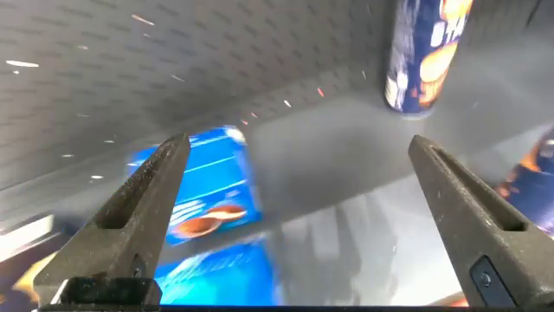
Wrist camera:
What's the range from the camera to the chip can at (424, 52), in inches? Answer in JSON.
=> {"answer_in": 12.1}
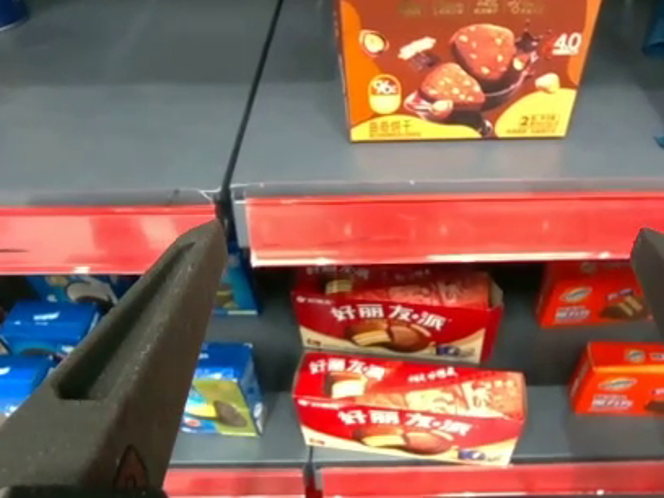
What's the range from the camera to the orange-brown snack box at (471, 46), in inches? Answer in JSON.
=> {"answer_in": 11.1}
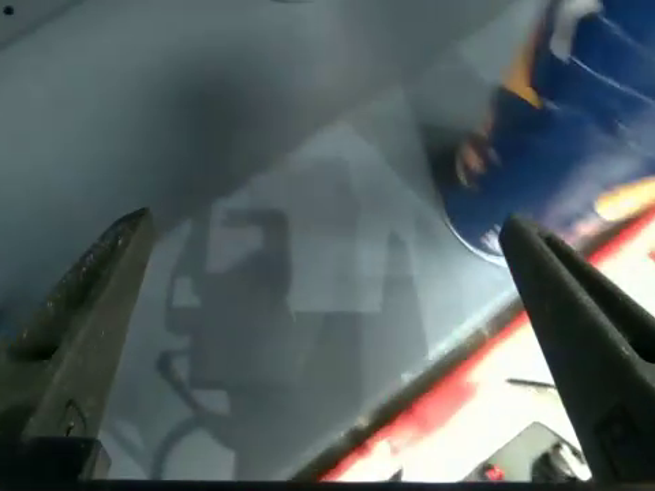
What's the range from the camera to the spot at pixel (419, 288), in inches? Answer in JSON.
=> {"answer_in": 8.1}
